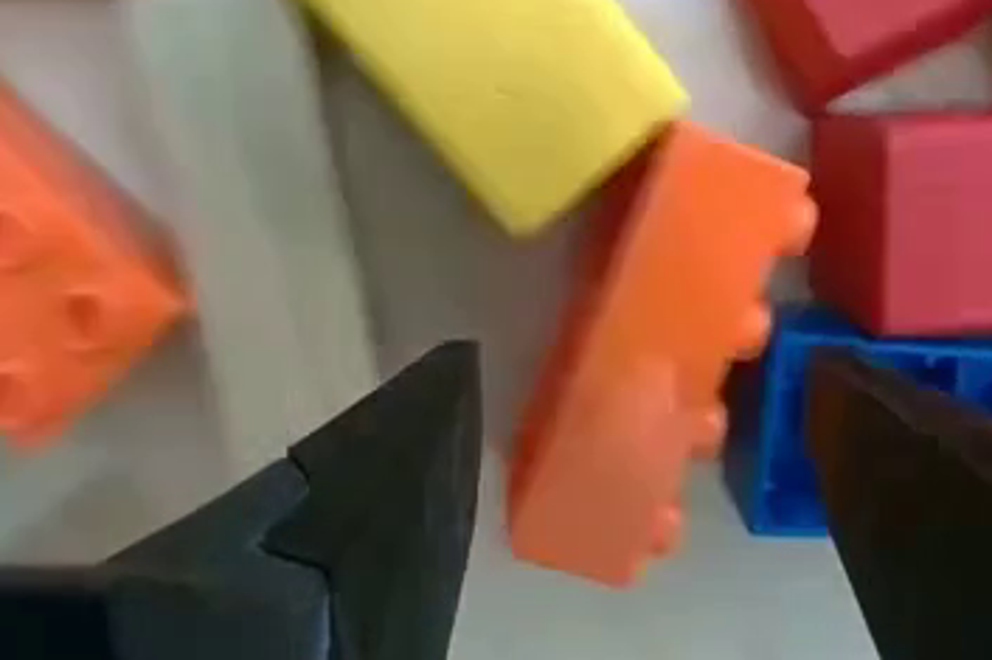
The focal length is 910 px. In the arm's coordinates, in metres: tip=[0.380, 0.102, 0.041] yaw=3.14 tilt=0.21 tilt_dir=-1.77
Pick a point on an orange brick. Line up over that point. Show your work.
Orange brick: pixel (647, 391)
Where the gripper would land: (646, 353)
Error right in the image ≈ 0.001 m
Error up in the image ≈ -0.005 m
Image right, in the arm's axes = (cos(yaw), sin(yaw)) = (cos(3.14), sin(3.14)) = (-1.000, 0.002)
Image up, in the arm's axes = (-sin(yaw), cos(yaw)) = (-0.002, -1.000)
Move = error right × image right + error up × image up = 0.001 × (-1.000, 0.002) + (-0.005) × (-0.002, -1.000) = (-0.001, 0.005) m
New position = tip + move = (0.380, 0.102) + (-0.001, 0.005) = (0.379, 0.107) m
Distance to move = √((-0.001)² + 0.005²) = 0.005 m
Lined up already (within 0.02 m)? 0.005 < 0.02, so yes
